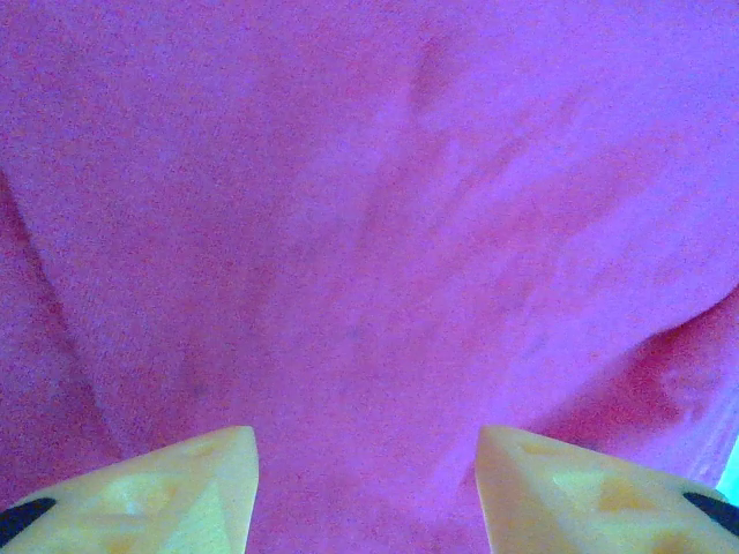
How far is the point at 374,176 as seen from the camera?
0.120 m

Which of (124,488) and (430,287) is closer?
(124,488)

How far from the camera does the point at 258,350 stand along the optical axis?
0.121 m

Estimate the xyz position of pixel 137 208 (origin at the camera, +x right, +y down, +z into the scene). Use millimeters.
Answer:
(-48, -15, 95)

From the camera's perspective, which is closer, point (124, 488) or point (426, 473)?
point (124, 488)

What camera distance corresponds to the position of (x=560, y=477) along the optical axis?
0.229ft

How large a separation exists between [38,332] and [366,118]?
0.089 meters

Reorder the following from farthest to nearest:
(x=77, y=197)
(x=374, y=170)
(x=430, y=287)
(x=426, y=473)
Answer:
(x=426, y=473), (x=430, y=287), (x=374, y=170), (x=77, y=197)

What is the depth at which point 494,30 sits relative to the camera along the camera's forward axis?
0.122 metres

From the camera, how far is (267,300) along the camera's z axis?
11.7 centimetres

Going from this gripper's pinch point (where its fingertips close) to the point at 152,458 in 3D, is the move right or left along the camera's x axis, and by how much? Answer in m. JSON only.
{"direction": "left", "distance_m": 0.036}

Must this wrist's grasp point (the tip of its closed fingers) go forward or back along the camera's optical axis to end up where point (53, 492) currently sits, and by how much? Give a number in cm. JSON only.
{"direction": "back", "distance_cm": 2.8}

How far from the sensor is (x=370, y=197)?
0.122 m

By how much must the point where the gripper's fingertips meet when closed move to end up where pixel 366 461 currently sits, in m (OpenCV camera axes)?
(0.000, 0.027, 0.062)

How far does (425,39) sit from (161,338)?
3.87 inches

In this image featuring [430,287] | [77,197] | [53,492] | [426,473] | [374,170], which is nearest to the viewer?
[53,492]

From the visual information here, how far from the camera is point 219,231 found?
105mm

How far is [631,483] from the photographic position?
0.067 meters

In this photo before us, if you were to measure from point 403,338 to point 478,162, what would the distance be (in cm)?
5.9

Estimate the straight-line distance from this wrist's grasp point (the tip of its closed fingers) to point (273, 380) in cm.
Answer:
4.3

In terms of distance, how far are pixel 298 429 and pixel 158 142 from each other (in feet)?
0.291

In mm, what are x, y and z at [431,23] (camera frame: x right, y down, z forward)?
(17, -64, 113)

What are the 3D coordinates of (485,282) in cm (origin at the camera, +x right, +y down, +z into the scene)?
(4.2, 0.1, 15.4)

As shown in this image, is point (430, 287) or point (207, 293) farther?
point (430, 287)

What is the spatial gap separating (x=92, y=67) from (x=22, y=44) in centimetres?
1.0

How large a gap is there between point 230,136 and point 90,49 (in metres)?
0.029

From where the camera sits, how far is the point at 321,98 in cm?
10.6
